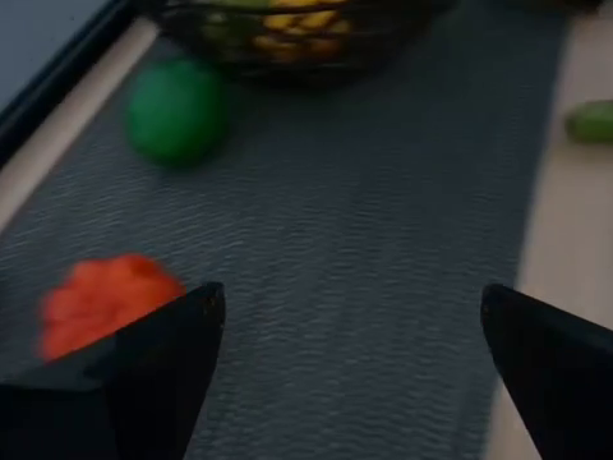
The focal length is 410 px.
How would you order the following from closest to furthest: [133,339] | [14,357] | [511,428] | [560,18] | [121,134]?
[133,339] < [511,428] < [14,357] < [121,134] < [560,18]

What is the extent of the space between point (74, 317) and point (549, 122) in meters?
0.36

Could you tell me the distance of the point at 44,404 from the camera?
4.7cm

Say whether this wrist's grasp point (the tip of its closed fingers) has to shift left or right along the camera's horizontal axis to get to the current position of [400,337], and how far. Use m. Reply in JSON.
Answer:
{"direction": "right", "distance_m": 0.045}

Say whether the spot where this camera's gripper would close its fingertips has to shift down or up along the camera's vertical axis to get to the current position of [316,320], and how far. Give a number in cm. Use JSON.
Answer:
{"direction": "down", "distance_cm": 3.8}

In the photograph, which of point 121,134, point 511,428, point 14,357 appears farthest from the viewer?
point 121,134

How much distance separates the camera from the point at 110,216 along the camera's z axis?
30.8 cm

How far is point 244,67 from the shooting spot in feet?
1.06

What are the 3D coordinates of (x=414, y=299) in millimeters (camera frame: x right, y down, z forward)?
(71, 45, 267)

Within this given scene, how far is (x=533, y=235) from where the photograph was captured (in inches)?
11.08

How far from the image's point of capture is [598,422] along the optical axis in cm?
6.7

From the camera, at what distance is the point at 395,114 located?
1.100ft

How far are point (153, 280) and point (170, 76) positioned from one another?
14.6 centimetres

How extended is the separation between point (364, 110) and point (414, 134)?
0.151 ft

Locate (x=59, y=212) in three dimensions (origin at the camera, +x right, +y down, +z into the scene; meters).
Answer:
(-0.183, -0.013, 0.313)

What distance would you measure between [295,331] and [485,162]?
19.0 centimetres

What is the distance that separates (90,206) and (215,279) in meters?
0.12

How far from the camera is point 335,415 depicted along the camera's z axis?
0.24m

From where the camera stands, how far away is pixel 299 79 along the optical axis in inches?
12.93

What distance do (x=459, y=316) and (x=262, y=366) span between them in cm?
12.8

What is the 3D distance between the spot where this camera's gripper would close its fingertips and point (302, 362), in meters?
0.16

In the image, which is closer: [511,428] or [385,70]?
[511,428]

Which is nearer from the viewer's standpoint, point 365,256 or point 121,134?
point 365,256

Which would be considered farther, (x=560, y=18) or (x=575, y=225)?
(x=560, y=18)

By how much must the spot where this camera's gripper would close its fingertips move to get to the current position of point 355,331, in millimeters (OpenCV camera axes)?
(17, 44, 152)

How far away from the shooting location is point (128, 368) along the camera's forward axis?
6.3cm

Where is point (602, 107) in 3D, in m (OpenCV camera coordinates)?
(0.216, -0.089, 0.291)
